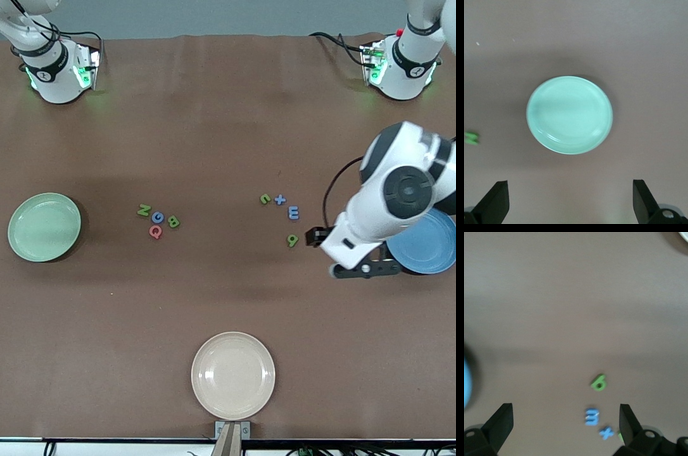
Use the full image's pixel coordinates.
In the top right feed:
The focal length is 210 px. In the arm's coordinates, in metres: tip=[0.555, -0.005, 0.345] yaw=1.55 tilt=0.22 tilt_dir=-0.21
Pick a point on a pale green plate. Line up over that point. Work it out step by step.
Pale green plate: at (569, 114)
Where the gripper would land: (584, 85)
Offset right in the image ≈ -0.036 m
Offset up in the image ≈ -0.074 m
Image right, in the arm's axes = (cos(yaw), sin(yaw)) = (cos(1.55), sin(1.55)) = (0.021, 1.000)
Image up, in the arm's axes = (-sin(yaw), cos(yaw)) = (-1.000, 0.021)
Move = offset right · image right + offset up · image up = -0.036 · (0.021, 1.000) + (-0.074) · (-1.000, 0.021) = (0.073, -0.038) m
Target = tip + move = (0.555, -0.005) + (0.073, -0.038) = (0.628, -0.043) m
Length of the move = √(0.073² + (-0.038)²) = 0.082 m
Lined up to begin with (within 0.02 m)? 0.082 ≥ 0.02, so no
